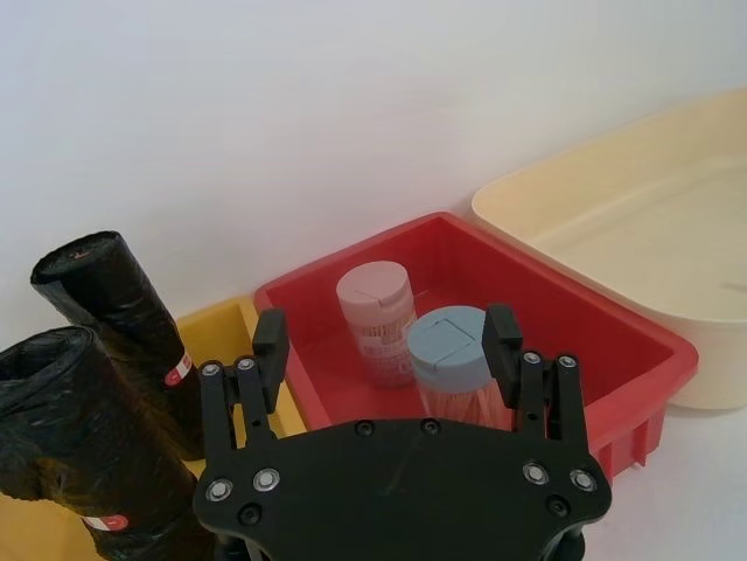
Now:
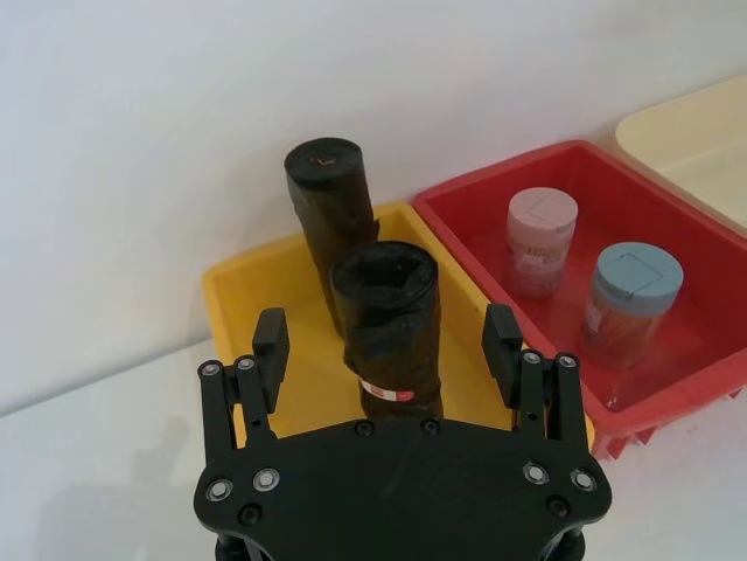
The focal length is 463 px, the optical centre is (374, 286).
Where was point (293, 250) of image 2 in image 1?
hidden
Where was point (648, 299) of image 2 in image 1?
[454, 369]
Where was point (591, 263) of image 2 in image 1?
hidden
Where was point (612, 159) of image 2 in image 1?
[469, 226]
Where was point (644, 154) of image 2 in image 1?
[520, 220]
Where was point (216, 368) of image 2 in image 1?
on the gripper
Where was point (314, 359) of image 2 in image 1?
hidden
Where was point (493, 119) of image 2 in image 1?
[329, 201]
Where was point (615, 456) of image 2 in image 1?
out of view
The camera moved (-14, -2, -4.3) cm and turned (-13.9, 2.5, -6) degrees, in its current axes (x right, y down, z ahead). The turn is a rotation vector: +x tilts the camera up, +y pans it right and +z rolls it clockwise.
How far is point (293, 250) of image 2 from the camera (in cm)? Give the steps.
Match in image 1: hidden, so can't triangulate
Depth ≈ 37.7 cm
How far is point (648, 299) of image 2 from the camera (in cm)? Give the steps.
Match in image 1: (454, 369)
Lens distortion: small
With the camera's turn undone = (454, 369) rotated by (13.9, -2.5, 6) degrees = (429, 262)
Disparity in x = 429 − 648 = -219 px
Pixels from centre = 429 − 374 = 55 px
Depth = (focal length × move right − pixels from centre × move ahead) ÷ disparity = (463 × (-14) − 55 × (-4.3)) ÷ (-219) = (-6482 − (-236.5)) ÷ (-219) = -6245.5 ÷ (-219) = 28.5 cm
